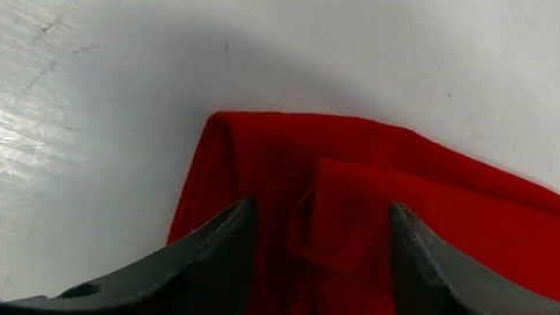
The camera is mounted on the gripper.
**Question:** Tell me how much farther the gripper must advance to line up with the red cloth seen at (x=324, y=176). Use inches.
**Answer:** 0.5 inches

